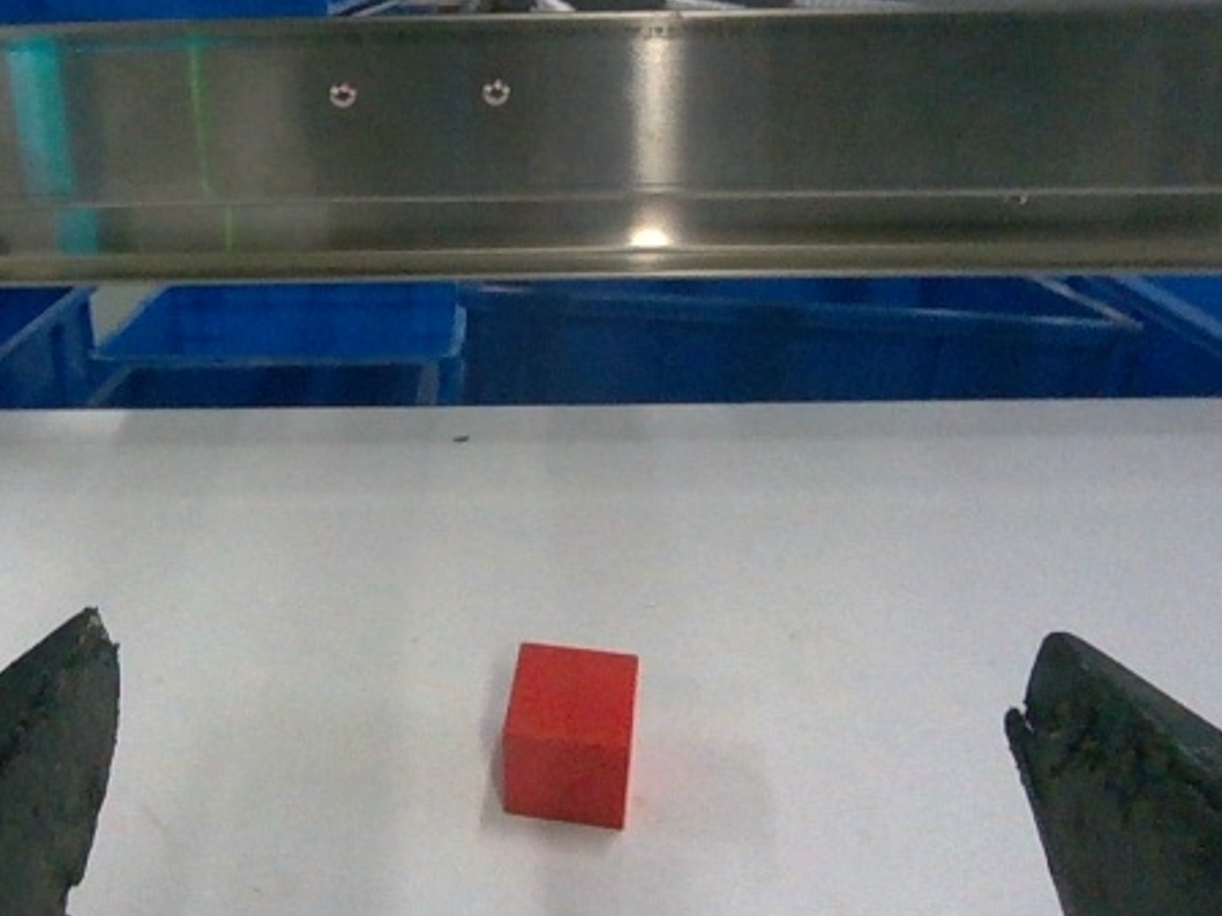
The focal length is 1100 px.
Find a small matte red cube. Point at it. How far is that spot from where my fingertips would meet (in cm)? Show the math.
Where the fingertips would meet: pixel (567, 665), depth ≈ 10.1 cm
Small matte red cube: pixel (568, 734), depth ≈ 30.1 cm
Forward = object depth − fingertip depth = 30.1 − 10.1 = 20.0 cm
Right of the fingertips ≈ 1.8 cm
Down from the fingertips ≈ 6.4 cm
Straight-line distance = √(forward² + right² + down²) = √(20.0² + 1.8² + 6.4²) = 21.1 cm
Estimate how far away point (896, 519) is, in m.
0.441
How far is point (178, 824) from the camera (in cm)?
32.1
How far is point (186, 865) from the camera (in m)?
0.309
